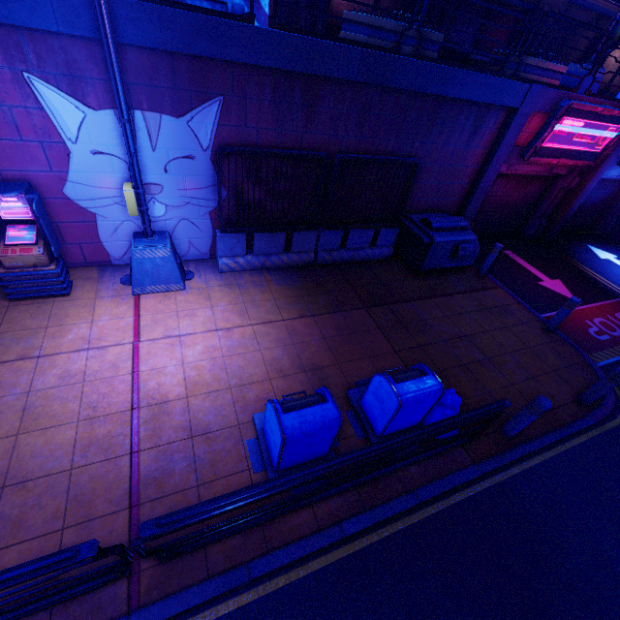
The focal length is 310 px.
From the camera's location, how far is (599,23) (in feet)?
45.5

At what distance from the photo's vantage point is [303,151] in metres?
6.61

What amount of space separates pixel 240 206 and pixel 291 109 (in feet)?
7.26

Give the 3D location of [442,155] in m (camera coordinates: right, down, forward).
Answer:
(3.60, -4.21, 8.44)

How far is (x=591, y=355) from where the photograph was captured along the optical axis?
26.2ft

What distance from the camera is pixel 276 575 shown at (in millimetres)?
3799

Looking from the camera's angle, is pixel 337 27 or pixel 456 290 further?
pixel 337 27

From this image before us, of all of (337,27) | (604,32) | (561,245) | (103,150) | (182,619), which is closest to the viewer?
(182,619)

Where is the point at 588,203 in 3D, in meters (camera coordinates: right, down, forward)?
(12.23, -4.66, 13.62)

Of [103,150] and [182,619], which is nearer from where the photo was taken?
[182,619]

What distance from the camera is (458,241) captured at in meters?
8.55

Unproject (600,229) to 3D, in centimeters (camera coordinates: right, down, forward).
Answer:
(1375, -383, 1469)

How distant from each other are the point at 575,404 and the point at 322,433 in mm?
5846

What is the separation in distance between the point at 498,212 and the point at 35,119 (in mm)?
13516

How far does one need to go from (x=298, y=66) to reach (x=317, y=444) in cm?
645

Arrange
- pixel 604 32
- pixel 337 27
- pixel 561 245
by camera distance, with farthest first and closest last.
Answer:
pixel 561 245
pixel 337 27
pixel 604 32

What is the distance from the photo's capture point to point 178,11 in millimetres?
4656

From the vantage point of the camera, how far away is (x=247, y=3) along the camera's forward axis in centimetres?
544

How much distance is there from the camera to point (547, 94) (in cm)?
800

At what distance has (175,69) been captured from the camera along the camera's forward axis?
209 inches

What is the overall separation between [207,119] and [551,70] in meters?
8.62

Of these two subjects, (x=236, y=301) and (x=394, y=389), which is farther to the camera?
(x=236, y=301)

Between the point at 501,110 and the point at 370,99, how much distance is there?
4014 mm
